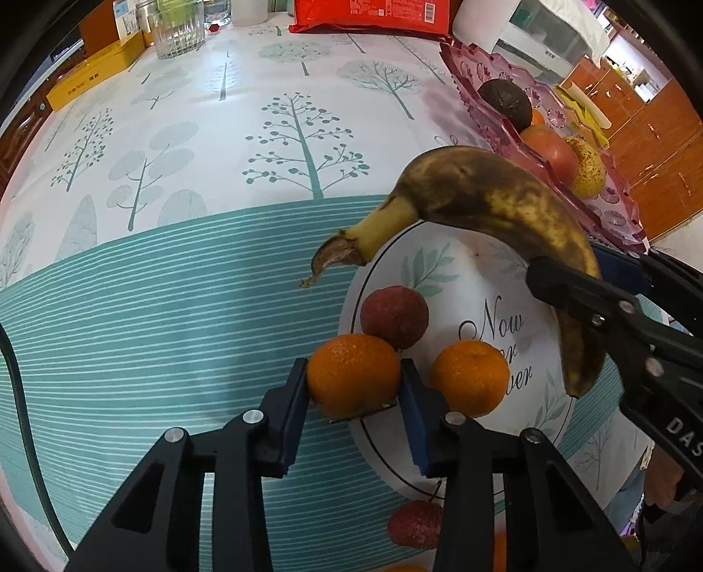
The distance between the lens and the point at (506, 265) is 6.7 inches.
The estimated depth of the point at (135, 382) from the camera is 4.3 inches.
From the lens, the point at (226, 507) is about 1.7 inches away.
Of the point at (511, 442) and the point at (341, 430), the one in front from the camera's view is the point at (511, 442).
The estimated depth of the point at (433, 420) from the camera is 3.0 inches.
